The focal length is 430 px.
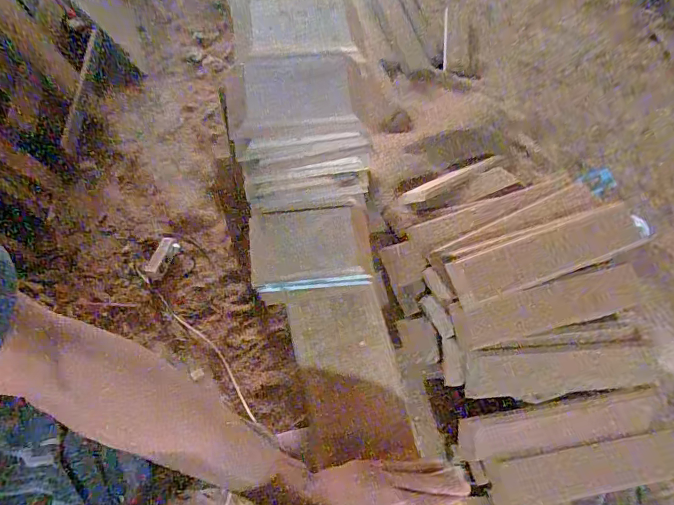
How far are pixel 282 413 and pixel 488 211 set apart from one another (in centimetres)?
79.8

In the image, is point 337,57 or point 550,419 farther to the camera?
point 550,419

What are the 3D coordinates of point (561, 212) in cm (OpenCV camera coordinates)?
(57.2, -10.2, 113.6)

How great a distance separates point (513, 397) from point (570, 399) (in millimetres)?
140

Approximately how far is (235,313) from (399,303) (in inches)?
24.46

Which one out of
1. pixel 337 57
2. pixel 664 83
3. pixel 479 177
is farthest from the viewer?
pixel 664 83

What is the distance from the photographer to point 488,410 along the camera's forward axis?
1.03 m

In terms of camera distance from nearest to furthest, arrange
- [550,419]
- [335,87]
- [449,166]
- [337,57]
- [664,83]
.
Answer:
[337,57], [335,87], [550,419], [449,166], [664,83]

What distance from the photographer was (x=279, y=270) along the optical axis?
22.80 inches

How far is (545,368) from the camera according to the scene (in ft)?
3.41

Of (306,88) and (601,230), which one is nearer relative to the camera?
(306,88)

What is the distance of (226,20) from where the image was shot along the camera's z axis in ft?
1.22

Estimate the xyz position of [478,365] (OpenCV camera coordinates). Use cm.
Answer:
(33.2, 26.8, 103.6)

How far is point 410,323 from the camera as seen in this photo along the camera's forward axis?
1112mm

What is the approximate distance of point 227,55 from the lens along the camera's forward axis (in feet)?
1.50

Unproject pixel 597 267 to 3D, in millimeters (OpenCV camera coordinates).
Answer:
(640, 36, 1101)

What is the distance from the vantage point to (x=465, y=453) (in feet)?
3.36

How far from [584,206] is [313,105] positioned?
0.87 meters

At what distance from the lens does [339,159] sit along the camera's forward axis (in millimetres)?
574

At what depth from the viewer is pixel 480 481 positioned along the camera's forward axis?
3.415ft

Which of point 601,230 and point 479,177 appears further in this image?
point 479,177

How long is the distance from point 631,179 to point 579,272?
1006 millimetres

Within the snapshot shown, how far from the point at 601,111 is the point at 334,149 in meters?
1.54
